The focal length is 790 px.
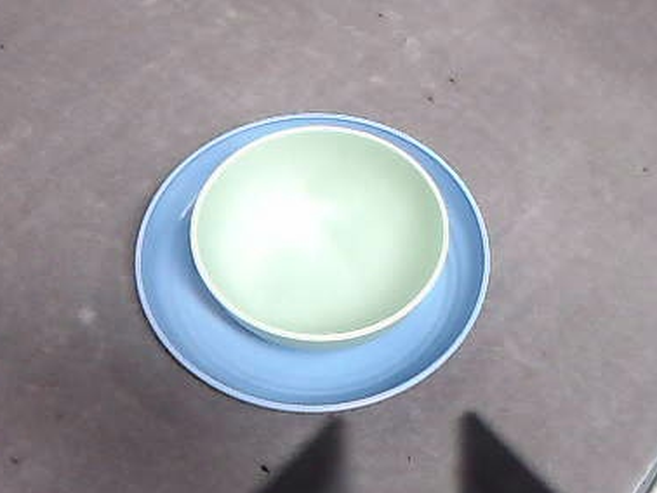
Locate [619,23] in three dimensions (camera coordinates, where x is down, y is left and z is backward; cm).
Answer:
(-17.3, -22.4, -59.3)

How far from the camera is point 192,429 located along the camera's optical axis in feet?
1.394

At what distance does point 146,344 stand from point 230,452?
8.0 cm

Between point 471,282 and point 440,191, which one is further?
point 440,191

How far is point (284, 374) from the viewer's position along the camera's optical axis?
1.424 feet

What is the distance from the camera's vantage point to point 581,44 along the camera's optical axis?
580mm

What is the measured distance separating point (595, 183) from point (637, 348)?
12.0 centimetres

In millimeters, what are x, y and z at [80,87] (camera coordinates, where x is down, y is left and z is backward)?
(-107, 165, -553)

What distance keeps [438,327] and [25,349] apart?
0.227 meters

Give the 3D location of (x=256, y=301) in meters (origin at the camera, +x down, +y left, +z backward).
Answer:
(0.031, 0.040, -0.452)

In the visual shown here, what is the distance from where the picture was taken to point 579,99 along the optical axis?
0.549 metres

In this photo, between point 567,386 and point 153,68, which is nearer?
point 567,386

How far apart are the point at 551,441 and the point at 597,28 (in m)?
0.334

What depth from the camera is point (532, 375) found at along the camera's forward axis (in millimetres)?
439

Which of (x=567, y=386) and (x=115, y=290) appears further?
(x=115, y=290)

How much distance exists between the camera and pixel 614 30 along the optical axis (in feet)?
1.932

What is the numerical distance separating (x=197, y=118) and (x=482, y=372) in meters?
0.255

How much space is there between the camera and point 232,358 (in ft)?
1.435

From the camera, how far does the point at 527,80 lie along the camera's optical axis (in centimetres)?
55.9

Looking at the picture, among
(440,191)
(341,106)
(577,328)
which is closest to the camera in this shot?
(577,328)

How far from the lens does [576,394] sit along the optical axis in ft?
1.417

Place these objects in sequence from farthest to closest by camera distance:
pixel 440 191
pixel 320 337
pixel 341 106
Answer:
1. pixel 341 106
2. pixel 440 191
3. pixel 320 337

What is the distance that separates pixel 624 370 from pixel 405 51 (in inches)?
10.92
